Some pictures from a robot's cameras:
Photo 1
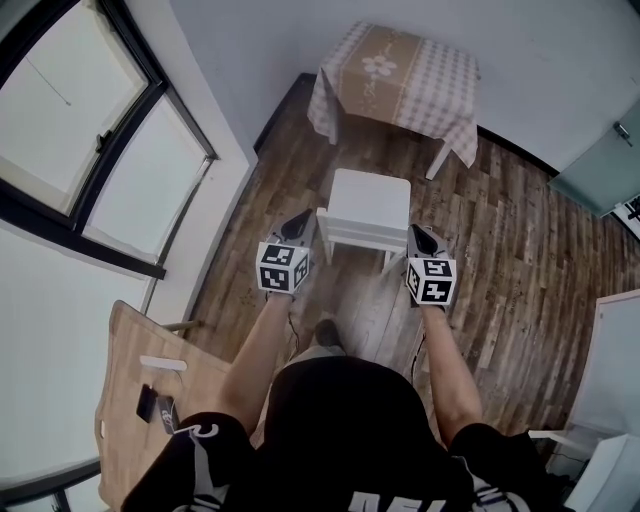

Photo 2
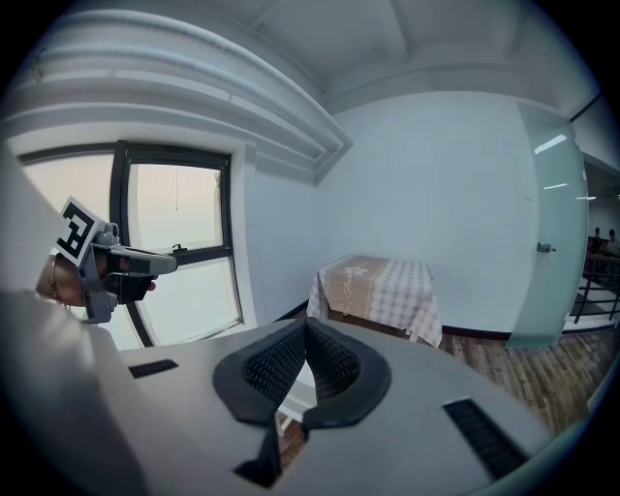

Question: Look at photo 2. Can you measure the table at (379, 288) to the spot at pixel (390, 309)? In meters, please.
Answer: 0.157 m.

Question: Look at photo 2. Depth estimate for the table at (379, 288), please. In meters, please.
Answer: 0.837 m.

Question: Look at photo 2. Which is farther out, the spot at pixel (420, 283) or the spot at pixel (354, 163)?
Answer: The spot at pixel (354, 163).

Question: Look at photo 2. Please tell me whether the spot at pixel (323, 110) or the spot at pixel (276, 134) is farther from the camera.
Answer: The spot at pixel (276, 134).

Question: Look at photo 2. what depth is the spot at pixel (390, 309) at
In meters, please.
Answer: 0.797 m.

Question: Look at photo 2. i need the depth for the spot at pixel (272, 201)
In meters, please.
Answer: 1.300 m.

